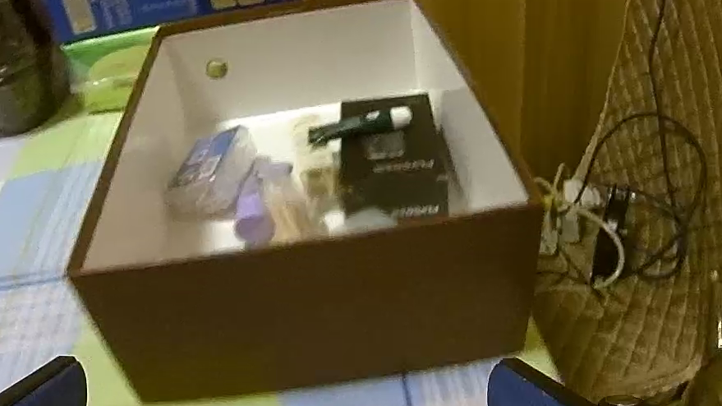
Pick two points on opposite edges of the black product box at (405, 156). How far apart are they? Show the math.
Real span ~ 8.1 cm
Opposite edges: (340, 156), (447, 156)
Apparent span = 447 - 340 = 107 px
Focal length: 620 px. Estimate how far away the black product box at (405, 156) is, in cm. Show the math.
Distance = focal length * real span / apparent span = 620 * 8.1 / 107 = 46.9 cm
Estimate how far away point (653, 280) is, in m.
0.75
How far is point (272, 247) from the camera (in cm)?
28.9
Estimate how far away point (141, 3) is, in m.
0.60
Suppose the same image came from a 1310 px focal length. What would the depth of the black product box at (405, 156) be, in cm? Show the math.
Distance = focal length * real span / apparent span = 1310 * 8.1 / 107 = 99.2 cm
